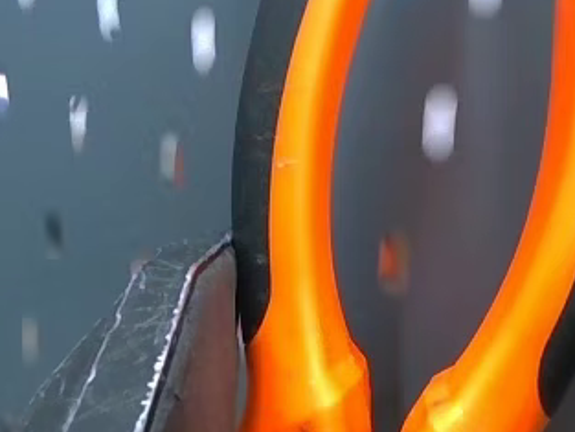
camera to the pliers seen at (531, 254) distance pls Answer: About 86 mm
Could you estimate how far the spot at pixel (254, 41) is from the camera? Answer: About 93 mm
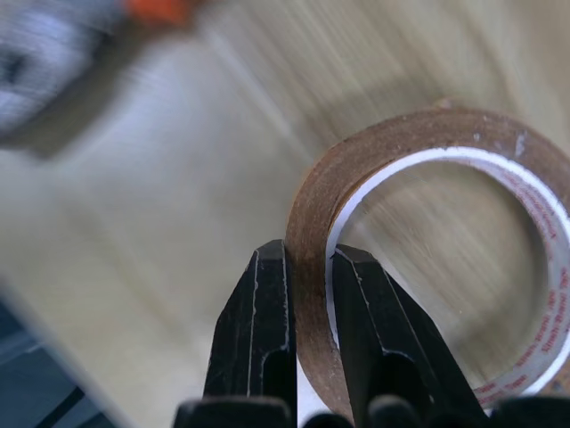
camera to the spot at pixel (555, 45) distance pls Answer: About 125 mm
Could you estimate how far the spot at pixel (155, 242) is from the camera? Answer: About 123 mm
